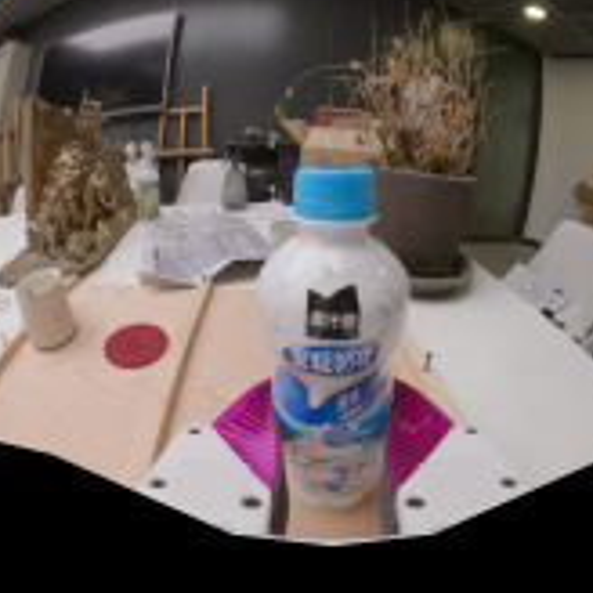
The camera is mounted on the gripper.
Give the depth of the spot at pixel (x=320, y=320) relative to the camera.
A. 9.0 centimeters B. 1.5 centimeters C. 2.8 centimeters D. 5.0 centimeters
A. 9.0 centimeters
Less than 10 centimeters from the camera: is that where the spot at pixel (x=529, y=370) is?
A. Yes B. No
B. No
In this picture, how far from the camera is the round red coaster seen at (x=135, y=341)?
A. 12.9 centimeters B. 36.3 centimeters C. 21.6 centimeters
B. 36.3 centimeters
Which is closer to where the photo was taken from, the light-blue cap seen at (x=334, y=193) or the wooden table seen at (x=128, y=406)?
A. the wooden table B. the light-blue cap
B. the light-blue cap
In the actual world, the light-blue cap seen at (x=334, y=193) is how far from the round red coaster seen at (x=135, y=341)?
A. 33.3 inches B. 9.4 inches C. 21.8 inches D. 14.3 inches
D. 14.3 inches
